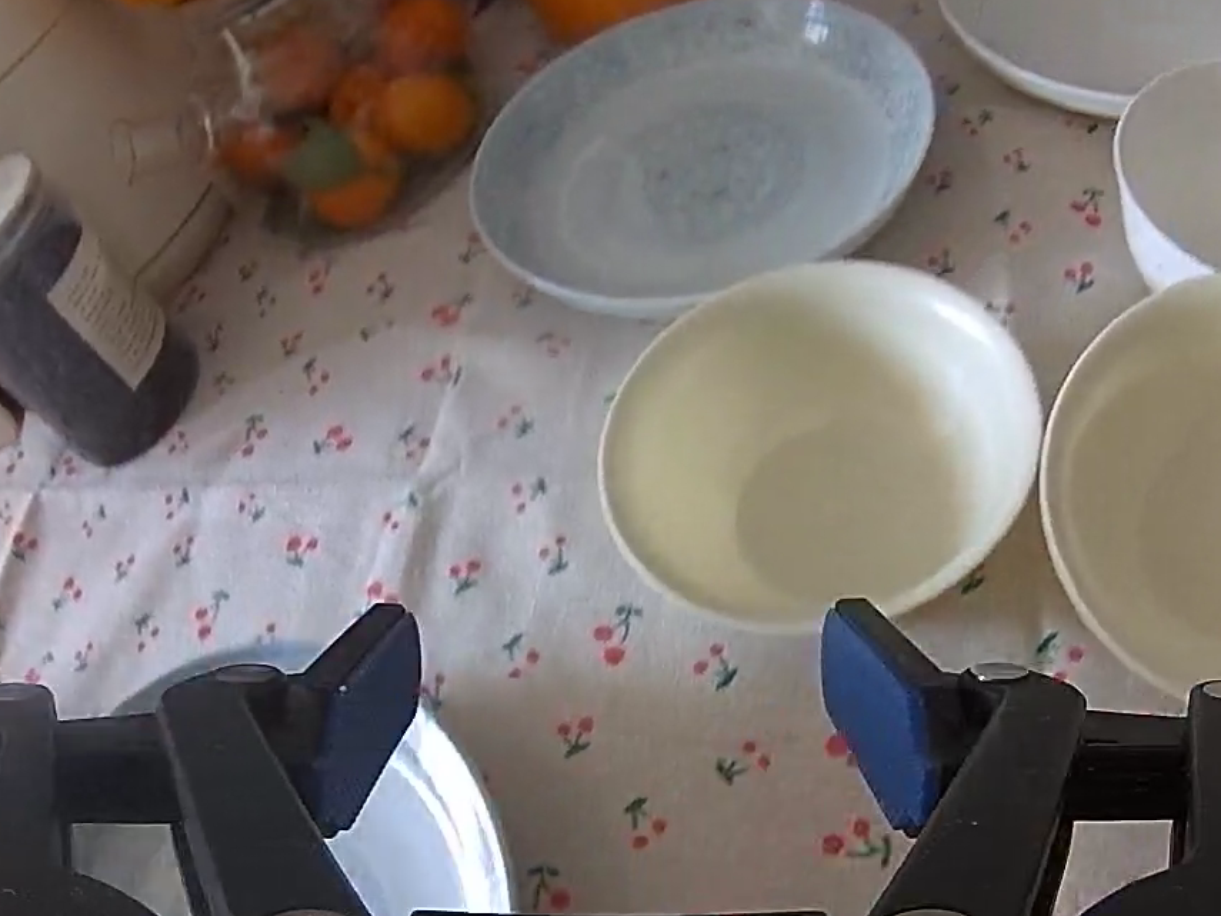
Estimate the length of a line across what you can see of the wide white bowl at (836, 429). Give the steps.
Actual span ≈ 11.3 cm
Opposite edges: (600, 477), (1040, 412)
Span in pixels = √((1040 - 600)² + (477 - 412)²) = 445 px
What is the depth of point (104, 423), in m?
0.39
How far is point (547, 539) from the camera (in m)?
0.32
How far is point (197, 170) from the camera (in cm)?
45.3
